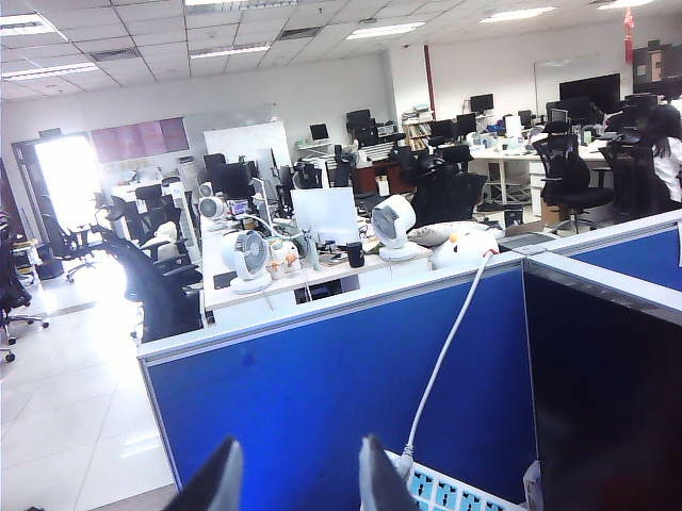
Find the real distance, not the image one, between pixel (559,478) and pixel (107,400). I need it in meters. Roughly 2.998 m.
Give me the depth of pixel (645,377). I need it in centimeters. I'd estimate 53.8 cm.
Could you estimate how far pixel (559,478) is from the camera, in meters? 0.779 m.
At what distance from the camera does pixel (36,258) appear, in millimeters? Approximately 5431 mm.
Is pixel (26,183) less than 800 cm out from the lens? Yes
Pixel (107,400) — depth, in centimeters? Pixel (107,400) sits about 306.7 cm away.
